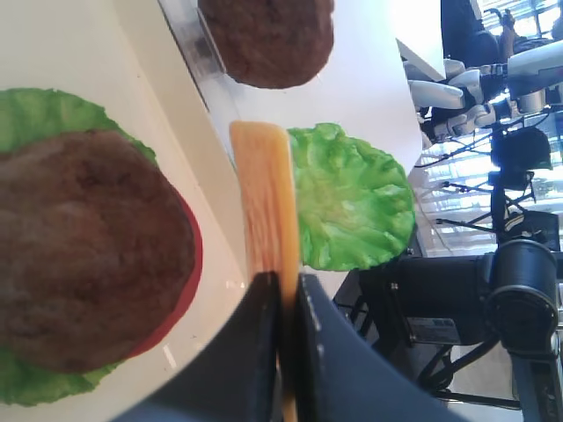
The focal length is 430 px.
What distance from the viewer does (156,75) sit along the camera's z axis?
24.4cm

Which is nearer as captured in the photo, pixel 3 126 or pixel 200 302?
pixel 3 126

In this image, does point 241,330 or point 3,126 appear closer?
point 241,330

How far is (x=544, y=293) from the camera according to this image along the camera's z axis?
39.3 cm

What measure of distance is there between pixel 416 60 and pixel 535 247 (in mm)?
570

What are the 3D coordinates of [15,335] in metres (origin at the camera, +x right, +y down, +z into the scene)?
(-0.085, 0.046, 0.139)

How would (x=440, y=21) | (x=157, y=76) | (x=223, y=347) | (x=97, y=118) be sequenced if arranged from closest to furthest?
(x=223, y=347) → (x=97, y=118) → (x=157, y=76) → (x=440, y=21)

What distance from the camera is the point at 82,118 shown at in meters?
0.19

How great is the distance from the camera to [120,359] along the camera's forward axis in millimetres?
163

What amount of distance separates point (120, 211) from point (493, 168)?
3.62 meters

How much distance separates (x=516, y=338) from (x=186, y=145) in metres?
0.36

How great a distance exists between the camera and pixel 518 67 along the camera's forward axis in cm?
127.0

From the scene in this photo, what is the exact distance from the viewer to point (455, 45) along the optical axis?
7.022ft

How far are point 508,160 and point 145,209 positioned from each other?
3.60 metres

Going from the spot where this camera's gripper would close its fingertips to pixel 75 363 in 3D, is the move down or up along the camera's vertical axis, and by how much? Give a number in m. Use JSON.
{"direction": "down", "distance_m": 0.031}

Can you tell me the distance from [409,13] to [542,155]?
9.213 ft

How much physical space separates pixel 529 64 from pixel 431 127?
31.7 centimetres

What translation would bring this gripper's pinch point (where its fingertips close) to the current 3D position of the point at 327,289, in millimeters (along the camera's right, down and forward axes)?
(39, 59, 258)

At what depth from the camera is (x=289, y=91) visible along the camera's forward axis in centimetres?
37.1

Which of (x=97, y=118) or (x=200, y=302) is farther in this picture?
(x=200, y=302)

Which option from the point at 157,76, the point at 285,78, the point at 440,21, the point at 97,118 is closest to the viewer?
the point at 97,118

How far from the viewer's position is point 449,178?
3.54 metres

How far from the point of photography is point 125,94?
23.2 cm

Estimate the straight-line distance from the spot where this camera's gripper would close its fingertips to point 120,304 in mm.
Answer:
78

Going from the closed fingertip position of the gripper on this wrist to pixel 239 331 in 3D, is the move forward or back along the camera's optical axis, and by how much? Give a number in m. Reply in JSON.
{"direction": "back", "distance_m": 0.036}

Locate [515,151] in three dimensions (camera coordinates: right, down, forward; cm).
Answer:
(175.0, -29.9, 327.2)

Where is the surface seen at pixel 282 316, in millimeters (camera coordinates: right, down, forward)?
(0, 29, 102)
